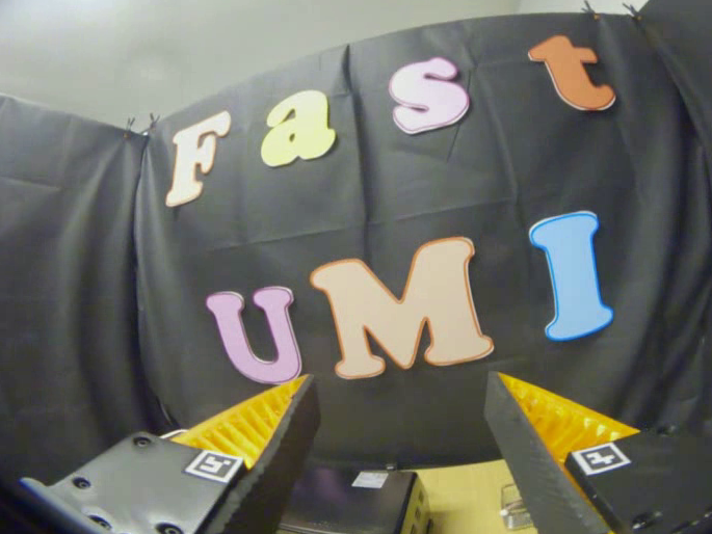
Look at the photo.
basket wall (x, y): Basket wall not visible.
point (521, 112) camera depth (centimetres): 63.2
black cloth wall position in the image: (397, 198)
